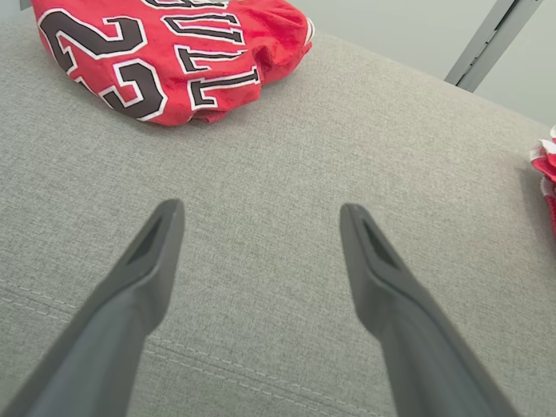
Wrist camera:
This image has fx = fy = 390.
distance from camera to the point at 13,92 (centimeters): 25
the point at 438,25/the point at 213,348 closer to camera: point at 213,348
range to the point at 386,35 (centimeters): 86
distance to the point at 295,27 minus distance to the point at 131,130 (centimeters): 5
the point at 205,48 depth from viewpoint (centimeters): 28
